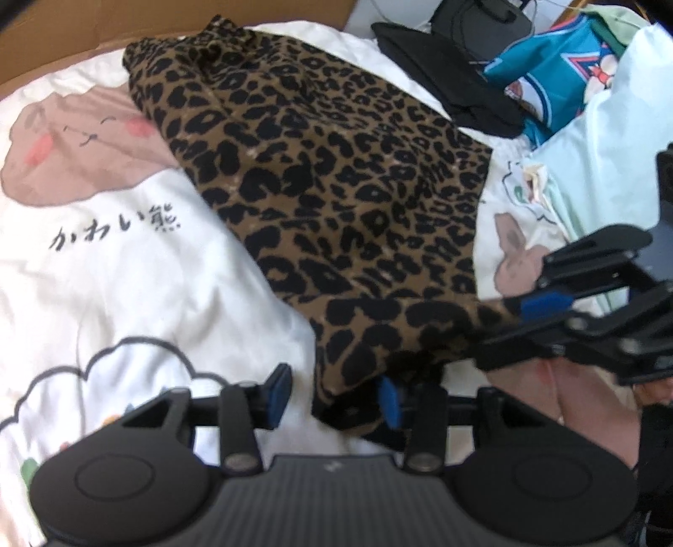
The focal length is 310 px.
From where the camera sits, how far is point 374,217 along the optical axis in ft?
0.717

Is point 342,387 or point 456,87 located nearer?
point 342,387

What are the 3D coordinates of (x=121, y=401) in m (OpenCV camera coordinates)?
(-0.114, 0.057, 0.134)

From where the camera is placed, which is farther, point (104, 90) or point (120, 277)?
point (104, 90)

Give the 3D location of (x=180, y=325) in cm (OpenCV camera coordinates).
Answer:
(-8.6, 1.6, 16.3)

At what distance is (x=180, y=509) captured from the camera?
4.4 cm

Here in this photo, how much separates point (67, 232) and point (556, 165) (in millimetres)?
610

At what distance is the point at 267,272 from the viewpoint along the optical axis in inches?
6.99

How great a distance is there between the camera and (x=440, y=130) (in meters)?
0.329

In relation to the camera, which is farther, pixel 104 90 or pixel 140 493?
pixel 104 90

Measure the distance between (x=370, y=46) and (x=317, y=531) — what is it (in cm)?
60.7

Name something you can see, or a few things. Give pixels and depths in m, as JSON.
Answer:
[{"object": "black bag", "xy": [445, 71], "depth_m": 0.396}, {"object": "leopard-print garment", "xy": [336, 189], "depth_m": 0.230}, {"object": "teal printed cloth", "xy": [555, 80], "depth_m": 0.358}, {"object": "white bear-print bed cover", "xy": [125, 274], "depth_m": 0.163}]

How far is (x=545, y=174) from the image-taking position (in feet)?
1.225

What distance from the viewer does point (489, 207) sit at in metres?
0.308

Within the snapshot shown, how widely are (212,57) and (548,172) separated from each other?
1.619 feet

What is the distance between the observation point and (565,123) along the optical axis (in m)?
0.404

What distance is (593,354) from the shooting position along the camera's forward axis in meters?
0.088

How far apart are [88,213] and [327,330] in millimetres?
188
